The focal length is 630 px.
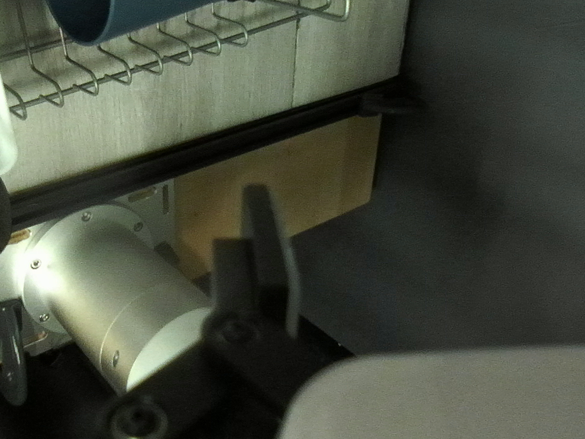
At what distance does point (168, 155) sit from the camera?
54.4 centimetres

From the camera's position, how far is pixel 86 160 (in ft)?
1.636

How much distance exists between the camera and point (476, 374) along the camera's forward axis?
86mm

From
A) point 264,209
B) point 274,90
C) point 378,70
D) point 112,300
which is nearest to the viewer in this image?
point 264,209

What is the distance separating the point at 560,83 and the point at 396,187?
0.737ft

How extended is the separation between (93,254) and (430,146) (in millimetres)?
431

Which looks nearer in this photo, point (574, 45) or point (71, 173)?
point (71, 173)

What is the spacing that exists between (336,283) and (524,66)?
39.5 cm

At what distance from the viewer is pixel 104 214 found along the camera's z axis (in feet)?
1.674

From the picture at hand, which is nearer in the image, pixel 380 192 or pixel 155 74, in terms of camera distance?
pixel 155 74

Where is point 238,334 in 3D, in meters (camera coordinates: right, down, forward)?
(-0.009, 0.019, 0.108)

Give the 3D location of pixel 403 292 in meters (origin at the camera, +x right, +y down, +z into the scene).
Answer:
(0.138, 0.093, 0.852)

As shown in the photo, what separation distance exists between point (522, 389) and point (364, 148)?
0.670 m

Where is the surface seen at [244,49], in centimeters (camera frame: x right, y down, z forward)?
(-4.3, -15.0, 56.2)

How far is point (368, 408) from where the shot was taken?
80 mm

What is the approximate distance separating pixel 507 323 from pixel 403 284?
13.4cm

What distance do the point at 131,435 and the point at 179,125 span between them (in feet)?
1.555

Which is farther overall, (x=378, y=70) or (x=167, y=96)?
(x=378, y=70)

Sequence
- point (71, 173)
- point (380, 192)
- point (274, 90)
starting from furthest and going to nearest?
point (380, 192) → point (274, 90) → point (71, 173)

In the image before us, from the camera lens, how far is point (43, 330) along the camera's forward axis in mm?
530

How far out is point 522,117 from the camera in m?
0.683

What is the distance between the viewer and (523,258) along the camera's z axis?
0.727 meters

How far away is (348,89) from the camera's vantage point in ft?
2.236
